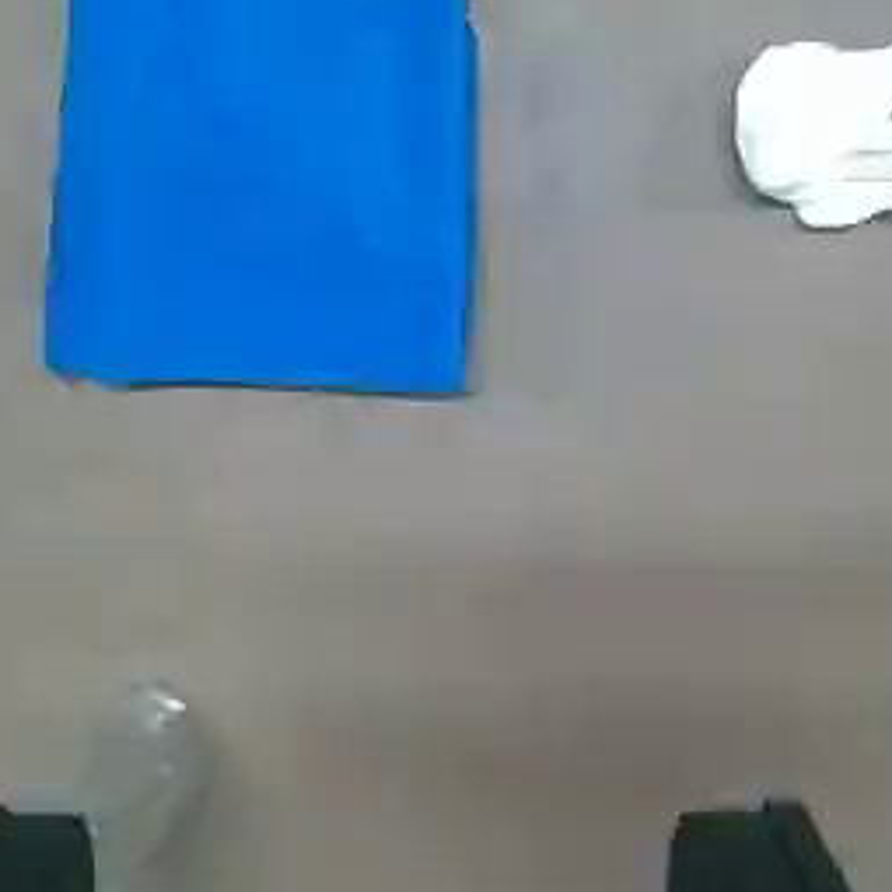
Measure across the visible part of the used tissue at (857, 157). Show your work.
Actual size ≈ 7.4 cm
Opposite edges: (857, 50), (857, 222)
Apparent size = 222 − 50 = 172 px
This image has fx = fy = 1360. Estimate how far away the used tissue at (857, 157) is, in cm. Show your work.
Depth = focal length × actual size / apparent size = 1360 × 7.4 / 172 = 58.5 cm
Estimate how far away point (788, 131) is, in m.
0.59
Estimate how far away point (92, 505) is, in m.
0.63
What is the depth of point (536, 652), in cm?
62.7
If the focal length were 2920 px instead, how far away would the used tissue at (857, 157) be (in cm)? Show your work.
Depth = focal length × actual size / apparent size = 2920 × 7.4 / 172 = 125.6 cm
